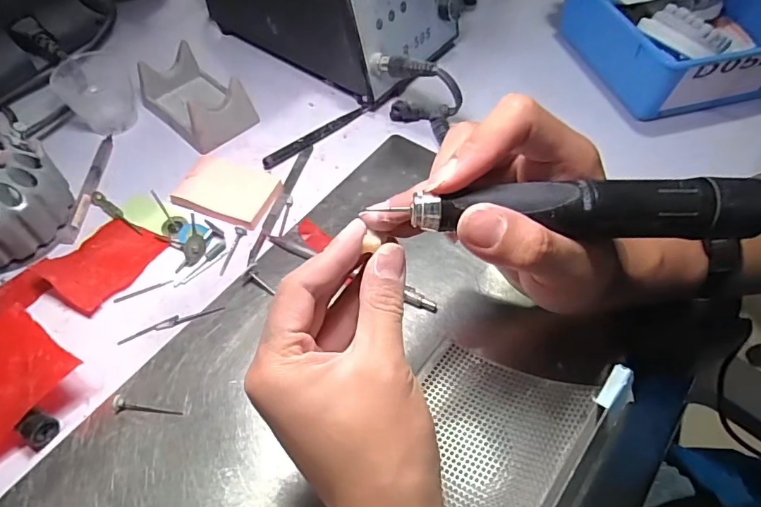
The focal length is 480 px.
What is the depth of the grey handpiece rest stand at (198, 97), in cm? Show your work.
Opposite edges: (140, 61), (231, 140)
True size ≈ 10.8 cm
Size in the image = √((231 - 140)² + (140 - 61)²) = 121 px
Distance from the camera = focal length × true size / size in the image = 480 × 10.8 / 121 = 42.8 cm
